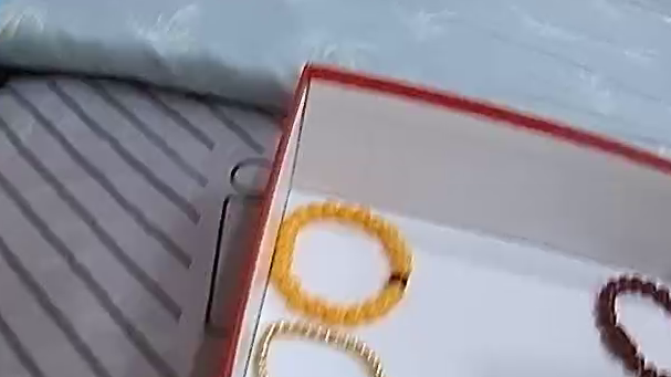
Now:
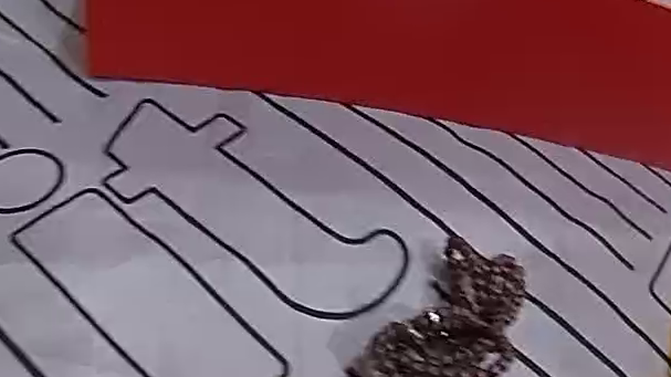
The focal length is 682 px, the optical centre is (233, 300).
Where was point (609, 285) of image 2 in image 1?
out of view
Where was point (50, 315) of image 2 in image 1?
out of view
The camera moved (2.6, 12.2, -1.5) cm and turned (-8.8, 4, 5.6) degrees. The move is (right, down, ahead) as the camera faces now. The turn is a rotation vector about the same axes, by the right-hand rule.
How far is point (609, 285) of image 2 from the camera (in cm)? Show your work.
Match in image 1: out of view, so can't triangulate
Estimated depth: about 18.3 cm
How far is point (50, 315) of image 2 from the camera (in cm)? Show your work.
Match in image 1: out of view, so can't triangulate
Estimated depth: about 16.1 cm
